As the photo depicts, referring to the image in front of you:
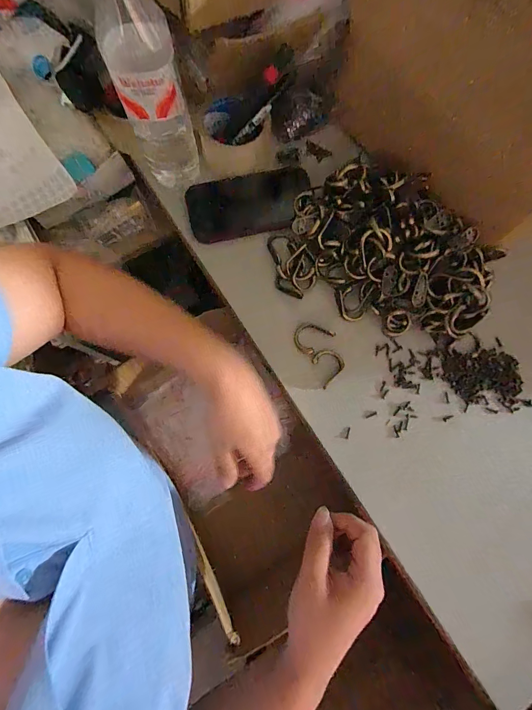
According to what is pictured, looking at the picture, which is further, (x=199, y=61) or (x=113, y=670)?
(x=199, y=61)

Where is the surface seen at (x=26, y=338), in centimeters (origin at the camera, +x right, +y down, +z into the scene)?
(-22.4, -1.6, 31.9)

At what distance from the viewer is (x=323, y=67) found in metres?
0.388

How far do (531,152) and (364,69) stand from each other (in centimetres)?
24.7

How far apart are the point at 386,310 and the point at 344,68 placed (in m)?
0.299

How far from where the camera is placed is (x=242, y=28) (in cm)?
33.5

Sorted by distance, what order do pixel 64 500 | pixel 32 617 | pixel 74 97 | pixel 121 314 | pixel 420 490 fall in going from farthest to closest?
pixel 74 97 → pixel 420 490 → pixel 121 314 → pixel 64 500 → pixel 32 617

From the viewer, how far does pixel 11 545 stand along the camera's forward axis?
0.644 ft

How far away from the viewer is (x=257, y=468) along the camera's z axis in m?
0.323

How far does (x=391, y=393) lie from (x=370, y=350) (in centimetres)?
5.5

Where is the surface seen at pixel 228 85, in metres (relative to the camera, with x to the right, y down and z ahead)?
(-0.045, -0.322, 0.389)

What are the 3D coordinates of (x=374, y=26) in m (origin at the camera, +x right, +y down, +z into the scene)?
(0.120, -0.363, 0.353)

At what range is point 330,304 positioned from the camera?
1.337 feet

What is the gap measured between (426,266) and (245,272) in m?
0.215

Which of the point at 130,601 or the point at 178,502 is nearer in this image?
the point at 130,601

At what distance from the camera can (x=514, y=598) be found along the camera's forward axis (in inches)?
13.60

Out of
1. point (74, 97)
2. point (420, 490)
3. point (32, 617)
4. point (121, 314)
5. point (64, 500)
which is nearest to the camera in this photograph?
point (32, 617)

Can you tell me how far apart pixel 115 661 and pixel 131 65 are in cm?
45.7

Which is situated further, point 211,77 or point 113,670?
point 211,77

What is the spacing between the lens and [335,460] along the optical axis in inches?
14.31

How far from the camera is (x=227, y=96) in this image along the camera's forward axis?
39.9 centimetres

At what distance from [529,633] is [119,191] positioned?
27.88 inches

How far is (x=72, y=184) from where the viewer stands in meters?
0.428
